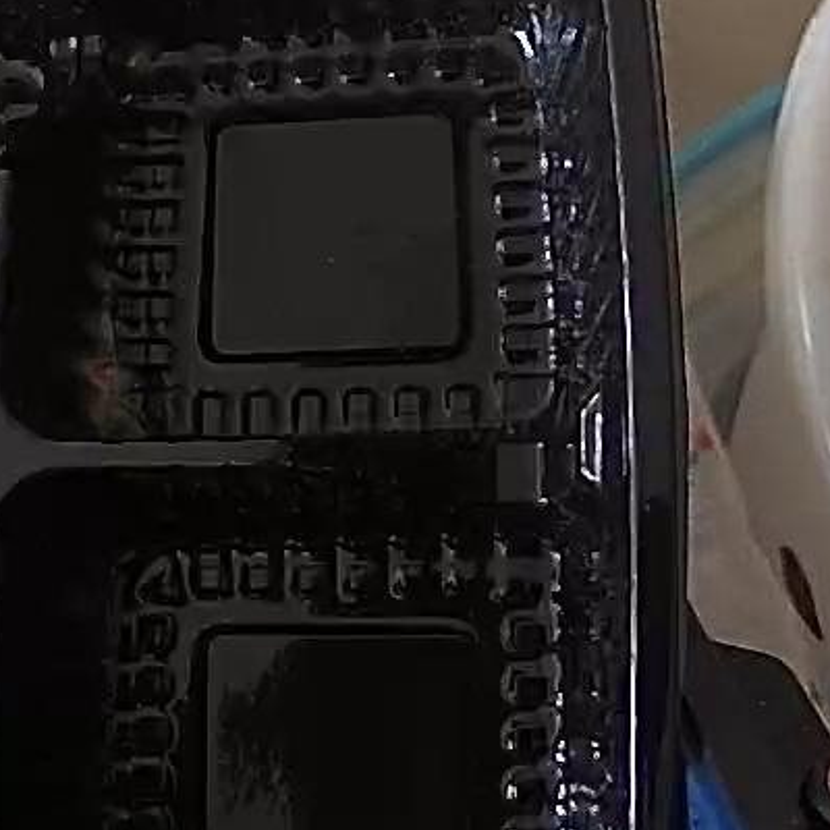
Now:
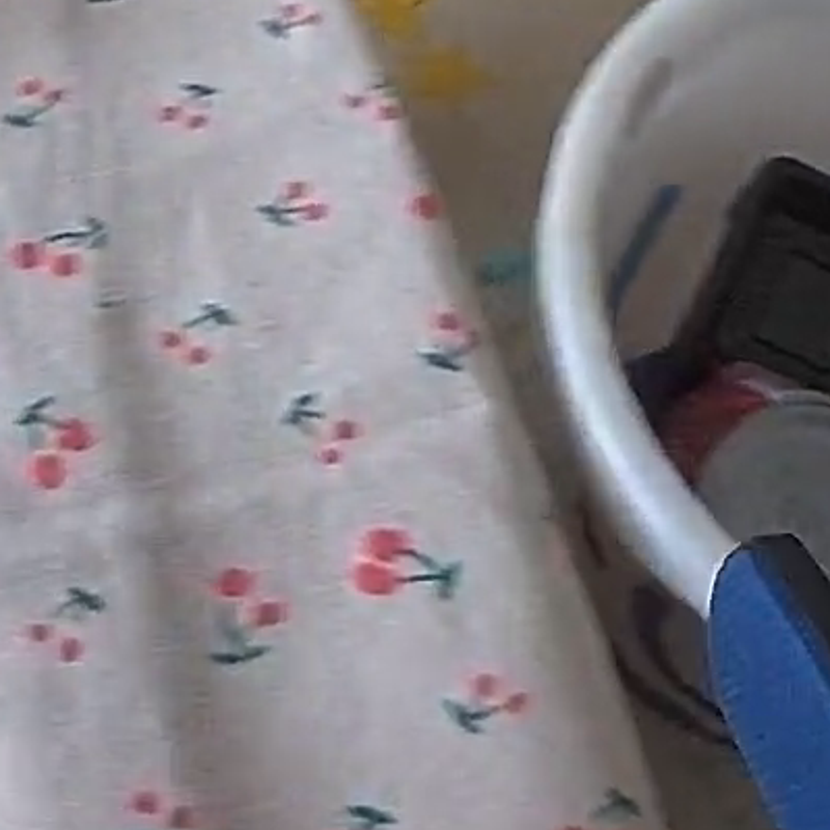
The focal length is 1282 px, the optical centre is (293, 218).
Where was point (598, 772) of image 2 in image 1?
out of view
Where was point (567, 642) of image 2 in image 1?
out of view
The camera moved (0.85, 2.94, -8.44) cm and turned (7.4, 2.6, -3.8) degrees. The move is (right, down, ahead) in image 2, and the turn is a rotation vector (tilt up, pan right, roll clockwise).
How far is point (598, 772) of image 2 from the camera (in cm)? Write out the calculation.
Match in image 1: out of view, so can't triangulate
Depth ≈ 19.3 cm
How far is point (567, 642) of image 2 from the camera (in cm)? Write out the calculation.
Match in image 1: out of view, so can't triangulate
Depth ≈ 20.6 cm
